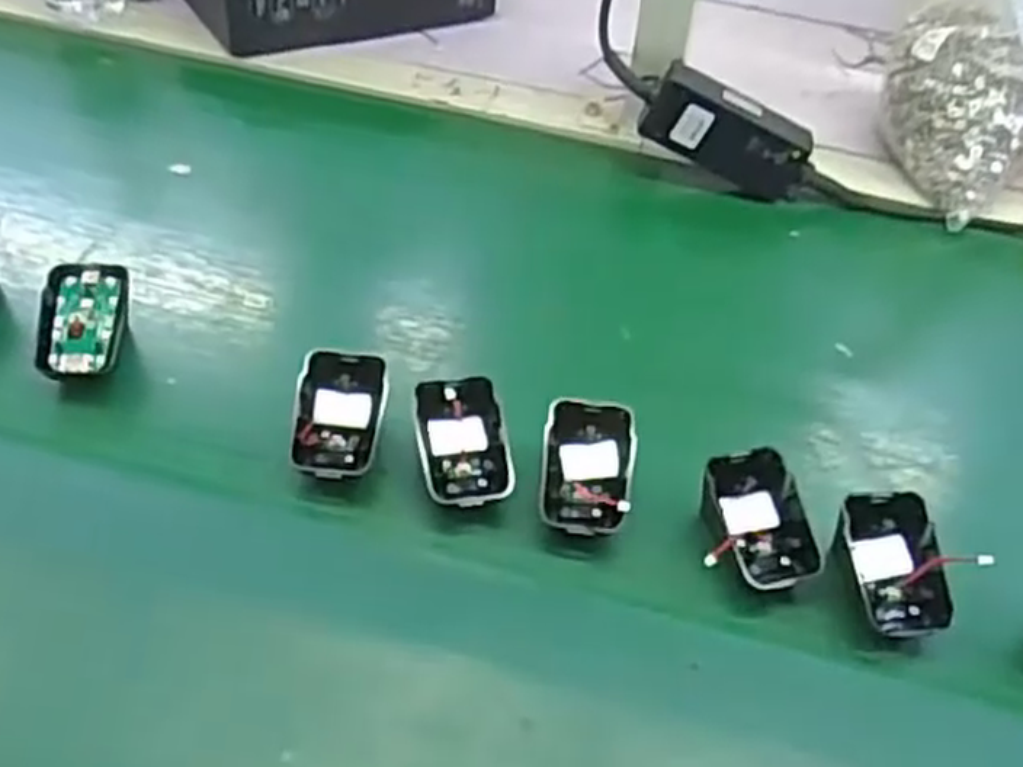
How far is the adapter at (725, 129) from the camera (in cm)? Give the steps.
Edges: (653, 94), (802, 177)
True size: about 12.0 cm
Size in the image = sqrt((802 - 653)^2 + (177 - 94)^2) = 171 px
Focal length: about 1060 px
Distance from the camera = focal length * true size / size in the image = 1060 * 12.0 / 171 = 74.4 cm
